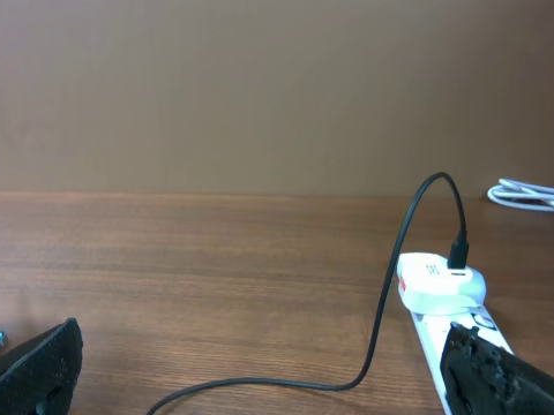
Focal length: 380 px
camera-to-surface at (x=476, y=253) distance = 48.4 centimetres.
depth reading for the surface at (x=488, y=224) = 55.1 centimetres.
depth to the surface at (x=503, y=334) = 35.6 centimetres.
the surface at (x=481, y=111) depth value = 57.4 centimetres.
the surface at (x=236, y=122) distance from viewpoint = 59.8 centimetres.
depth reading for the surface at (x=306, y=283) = 42.6 centimetres.
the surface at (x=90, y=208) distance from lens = 60.0 centimetres.
